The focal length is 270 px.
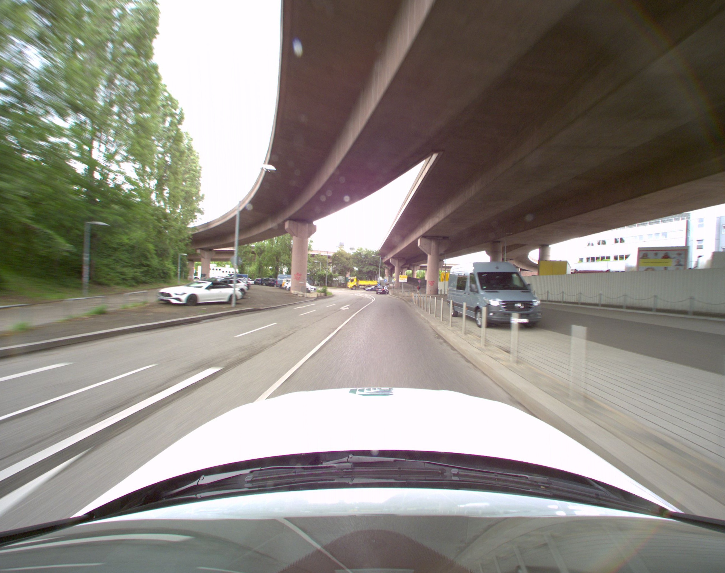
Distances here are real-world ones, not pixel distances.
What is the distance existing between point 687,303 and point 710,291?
121 centimetres

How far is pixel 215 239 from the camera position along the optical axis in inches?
2381

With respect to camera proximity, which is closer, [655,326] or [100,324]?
[100,324]

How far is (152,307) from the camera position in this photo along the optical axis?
13.3 m

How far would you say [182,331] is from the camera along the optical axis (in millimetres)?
8782

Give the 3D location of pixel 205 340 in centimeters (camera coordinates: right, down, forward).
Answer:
(-443, 149, 743)

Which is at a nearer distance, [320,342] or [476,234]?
[320,342]

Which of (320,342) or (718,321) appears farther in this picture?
(718,321)

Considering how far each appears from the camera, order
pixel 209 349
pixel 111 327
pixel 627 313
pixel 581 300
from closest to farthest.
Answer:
pixel 209 349 < pixel 111 327 < pixel 627 313 < pixel 581 300

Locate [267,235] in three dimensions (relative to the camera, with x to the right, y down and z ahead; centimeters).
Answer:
(-1729, -841, 4676)

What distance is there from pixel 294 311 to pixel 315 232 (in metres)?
21.8

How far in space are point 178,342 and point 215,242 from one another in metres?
61.5

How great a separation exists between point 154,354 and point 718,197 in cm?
3803

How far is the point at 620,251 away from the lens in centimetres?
6541

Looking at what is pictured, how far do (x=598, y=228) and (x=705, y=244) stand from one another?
126 ft

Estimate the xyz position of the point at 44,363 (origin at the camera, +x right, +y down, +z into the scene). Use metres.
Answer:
(-6.10, 1.46, 5.11)

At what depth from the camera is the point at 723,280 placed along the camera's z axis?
15.0m

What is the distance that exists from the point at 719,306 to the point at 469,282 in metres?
15.8

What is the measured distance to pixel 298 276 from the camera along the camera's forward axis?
34.8m

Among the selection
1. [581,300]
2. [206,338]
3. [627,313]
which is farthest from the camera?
[581,300]

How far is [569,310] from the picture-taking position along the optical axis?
16620 mm

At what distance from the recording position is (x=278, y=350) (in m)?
6.37

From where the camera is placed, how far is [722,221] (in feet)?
169
